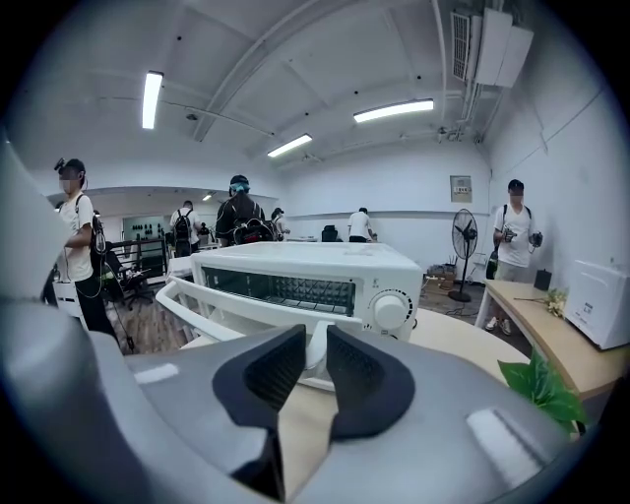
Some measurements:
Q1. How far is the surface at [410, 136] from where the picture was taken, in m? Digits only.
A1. 2.367

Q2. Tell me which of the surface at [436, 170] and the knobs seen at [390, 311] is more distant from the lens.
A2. surface at [436, 170]

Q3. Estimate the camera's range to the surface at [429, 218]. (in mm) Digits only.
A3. 2743

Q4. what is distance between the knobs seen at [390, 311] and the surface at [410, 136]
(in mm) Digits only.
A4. 3903

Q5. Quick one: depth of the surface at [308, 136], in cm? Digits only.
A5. 240.4

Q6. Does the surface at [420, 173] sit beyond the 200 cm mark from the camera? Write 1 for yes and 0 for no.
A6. 1

